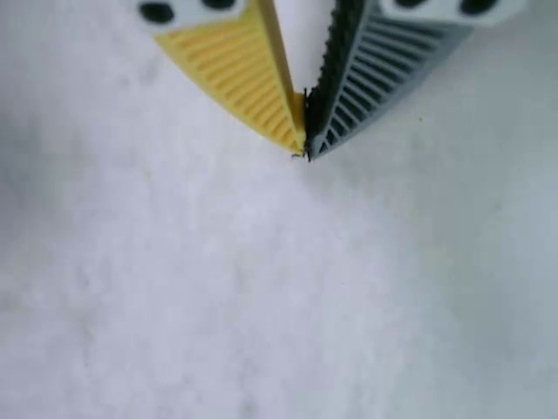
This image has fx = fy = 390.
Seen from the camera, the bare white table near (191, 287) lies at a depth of one hundred forty-two millimetres.
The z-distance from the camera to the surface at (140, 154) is one hundred thirty-five millimetres.
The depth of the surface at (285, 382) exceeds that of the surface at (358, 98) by fifty-two millimetres.
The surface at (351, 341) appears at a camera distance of one hundred fifty millimetres.
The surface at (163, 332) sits one hundred forty-three millimetres from the camera.
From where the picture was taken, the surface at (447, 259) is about one hundred forty-nine millimetres away.
